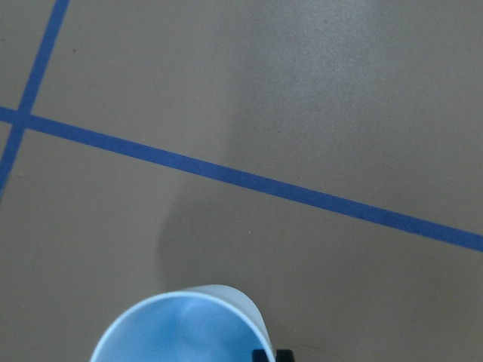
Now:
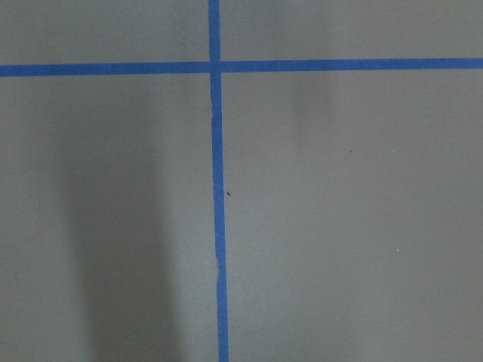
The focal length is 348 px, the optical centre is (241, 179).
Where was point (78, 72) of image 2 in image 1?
[422, 230]
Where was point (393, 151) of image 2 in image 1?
out of view
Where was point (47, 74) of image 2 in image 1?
[379, 221]
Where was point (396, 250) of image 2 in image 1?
out of view
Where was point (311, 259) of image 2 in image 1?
out of view
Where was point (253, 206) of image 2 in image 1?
out of view
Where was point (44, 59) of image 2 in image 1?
[382, 200]
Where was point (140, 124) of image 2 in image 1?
out of view
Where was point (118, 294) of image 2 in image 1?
out of view
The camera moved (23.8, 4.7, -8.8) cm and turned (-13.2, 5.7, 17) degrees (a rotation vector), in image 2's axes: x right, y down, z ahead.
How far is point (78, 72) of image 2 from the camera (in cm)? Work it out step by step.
In image 1: (422, 230)
Lens distortion: small
With the camera's turn undone = (422, 230) rotated by (13.2, -5.7, -17) degrees = (377, 102)
Disparity in x = 377 - 78 = 299 px
Pixels from centre = 377 - 241 = 136 px
Depth = (focal length * move right - pixels from centre * move ahead) / disparity = (348 * 23.8 - 136 * (-8.8)) / 299 = (8282.4 - (-1196.8)) / 299 = 9479.2 / 299 = 31.7 cm
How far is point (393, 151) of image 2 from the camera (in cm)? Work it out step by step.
In image 1: out of view, so can't triangulate
Estimated depth ≈ 34.3 cm
